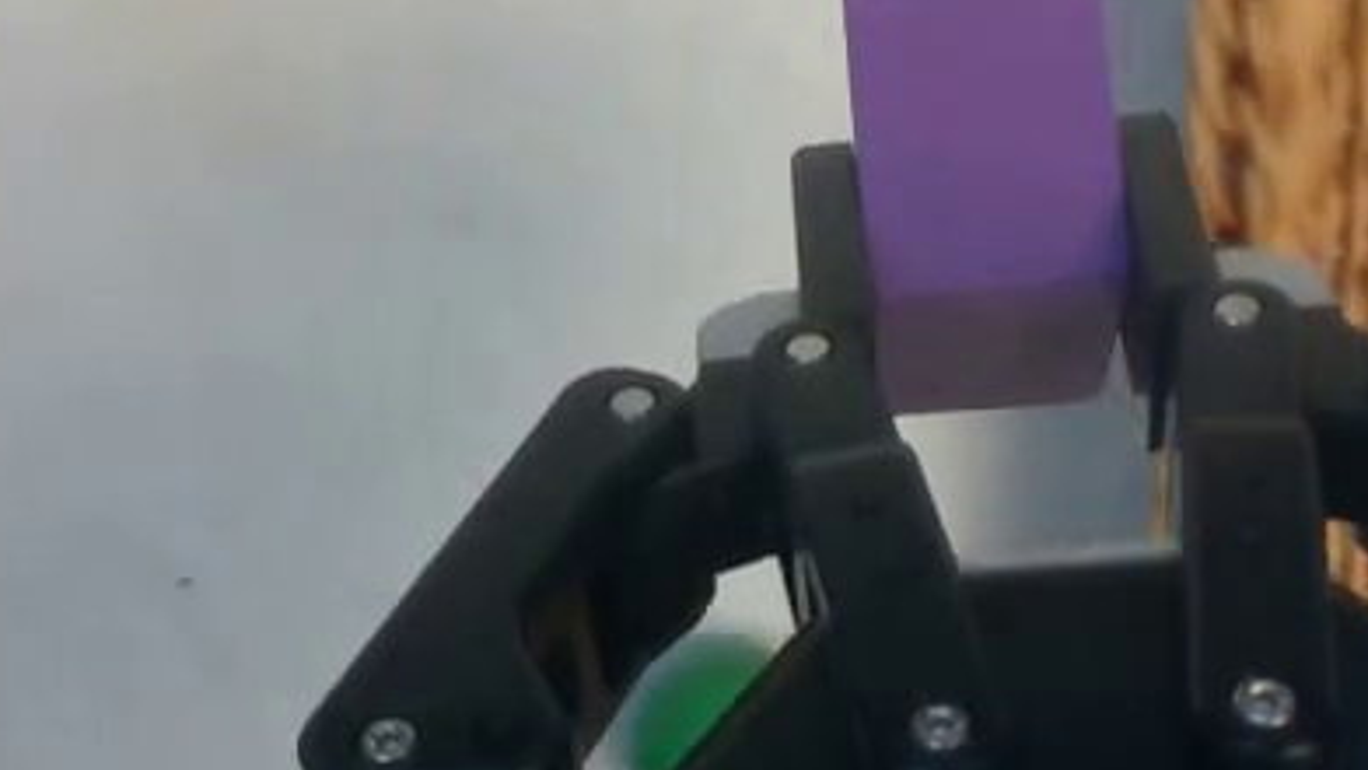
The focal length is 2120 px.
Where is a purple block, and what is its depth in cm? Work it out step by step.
Pixel: (977, 47)
Edge pixels: (864, 192), (1118, 165)
Size in pixels = sqrt((1118 - 864)^2 + (192 - 165)^2) = 255 px
Real size: about 2.4 cm
Depth = focal length * real size / size in pixels = 2120 * 2.4 / 255 = 20.0 cm
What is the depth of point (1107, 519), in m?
0.427
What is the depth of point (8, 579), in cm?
42.9
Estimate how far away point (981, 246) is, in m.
0.203
